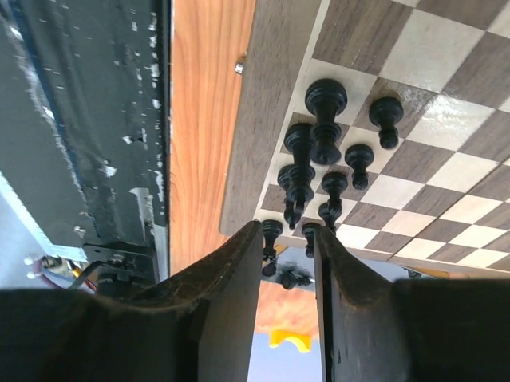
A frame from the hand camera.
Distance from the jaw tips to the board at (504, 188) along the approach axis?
2.0in.
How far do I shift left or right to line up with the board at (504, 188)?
Right: 5.1in.
